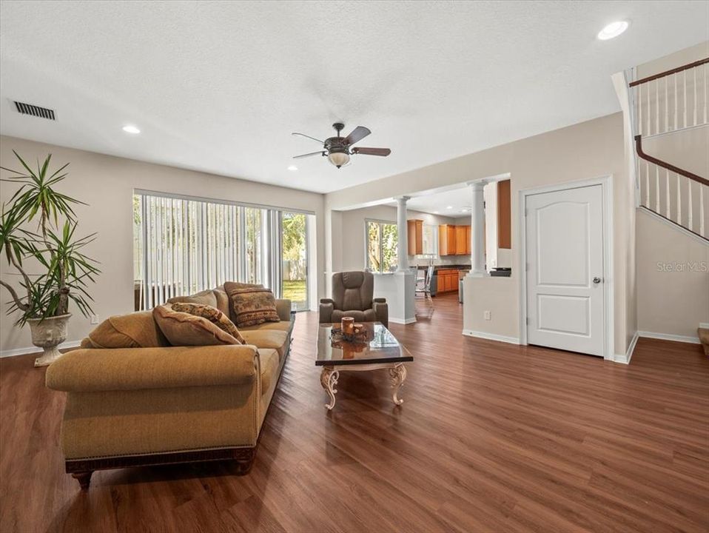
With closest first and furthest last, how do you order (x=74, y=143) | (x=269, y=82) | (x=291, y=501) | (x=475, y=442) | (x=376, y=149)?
(x=291, y=501)
(x=475, y=442)
(x=269, y=82)
(x=376, y=149)
(x=74, y=143)

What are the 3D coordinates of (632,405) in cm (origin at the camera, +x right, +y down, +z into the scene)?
(219, 109, 251)

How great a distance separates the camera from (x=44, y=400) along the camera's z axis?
9.05 ft

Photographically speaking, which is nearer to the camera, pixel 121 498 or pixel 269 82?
pixel 121 498

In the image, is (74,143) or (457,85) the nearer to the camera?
(457,85)

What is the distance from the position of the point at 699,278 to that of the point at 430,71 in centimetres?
487

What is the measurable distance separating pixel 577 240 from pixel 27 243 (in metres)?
6.65

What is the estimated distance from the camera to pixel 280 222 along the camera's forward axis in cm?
690

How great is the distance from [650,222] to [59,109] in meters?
7.71

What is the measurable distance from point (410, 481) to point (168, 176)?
556 centimetres

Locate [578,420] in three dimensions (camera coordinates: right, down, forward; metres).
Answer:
(1.60, 1.10, 2.28)

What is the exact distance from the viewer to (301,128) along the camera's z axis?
3.77 meters

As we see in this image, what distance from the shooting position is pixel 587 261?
3789 mm

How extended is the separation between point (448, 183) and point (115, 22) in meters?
4.35

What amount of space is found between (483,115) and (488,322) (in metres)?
2.78

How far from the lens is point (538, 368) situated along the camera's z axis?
11.1 feet

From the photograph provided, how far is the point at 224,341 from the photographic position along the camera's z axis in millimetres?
1795

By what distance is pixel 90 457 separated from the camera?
1.63 m

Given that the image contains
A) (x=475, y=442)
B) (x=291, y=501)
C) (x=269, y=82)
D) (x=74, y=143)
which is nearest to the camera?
(x=291, y=501)

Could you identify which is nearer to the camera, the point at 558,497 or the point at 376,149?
the point at 558,497

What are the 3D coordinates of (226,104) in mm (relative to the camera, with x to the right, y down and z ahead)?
(-1295, -1638, 3213)

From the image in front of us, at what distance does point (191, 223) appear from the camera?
5602 mm

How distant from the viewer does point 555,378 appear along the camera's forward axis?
309cm
